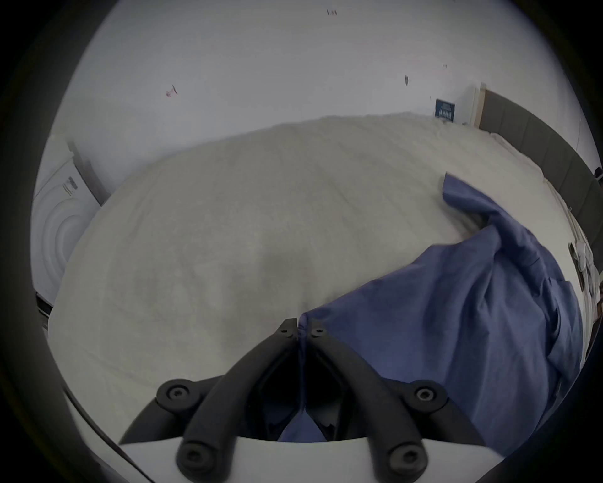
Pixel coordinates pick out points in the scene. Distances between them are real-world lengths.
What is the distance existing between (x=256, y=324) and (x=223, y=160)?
0.39 meters

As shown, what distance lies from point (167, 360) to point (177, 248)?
14.5 cm

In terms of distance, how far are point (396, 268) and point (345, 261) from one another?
52 millimetres

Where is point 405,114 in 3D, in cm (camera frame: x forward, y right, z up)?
(62.2, 50.3, 62.0)

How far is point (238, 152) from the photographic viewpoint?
406 millimetres

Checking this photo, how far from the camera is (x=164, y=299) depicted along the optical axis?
0.520 ft

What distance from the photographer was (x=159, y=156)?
22.66 inches

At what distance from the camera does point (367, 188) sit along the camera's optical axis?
0.24m

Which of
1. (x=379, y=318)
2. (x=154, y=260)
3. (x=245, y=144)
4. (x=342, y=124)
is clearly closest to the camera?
(x=379, y=318)

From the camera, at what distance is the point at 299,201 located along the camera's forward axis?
9.26 inches

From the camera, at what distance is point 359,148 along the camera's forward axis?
0.34 meters

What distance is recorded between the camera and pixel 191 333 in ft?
0.44

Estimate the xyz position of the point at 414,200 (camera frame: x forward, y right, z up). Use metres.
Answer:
(0.217, 0.161, 0.059)

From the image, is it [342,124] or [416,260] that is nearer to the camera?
[416,260]

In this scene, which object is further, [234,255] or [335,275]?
[234,255]

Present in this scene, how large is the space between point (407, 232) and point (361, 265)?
76 millimetres

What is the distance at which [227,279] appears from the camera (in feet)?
0.56

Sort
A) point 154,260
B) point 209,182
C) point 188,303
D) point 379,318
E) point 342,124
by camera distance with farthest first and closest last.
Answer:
1. point 342,124
2. point 209,182
3. point 154,260
4. point 188,303
5. point 379,318

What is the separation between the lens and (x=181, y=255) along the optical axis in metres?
0.20

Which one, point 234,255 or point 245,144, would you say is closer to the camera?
point 234,255

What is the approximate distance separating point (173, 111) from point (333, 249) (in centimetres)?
81.1

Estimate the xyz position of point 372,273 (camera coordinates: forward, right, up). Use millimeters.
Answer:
(159, 67, -30)

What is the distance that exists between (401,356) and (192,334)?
0.19 metres
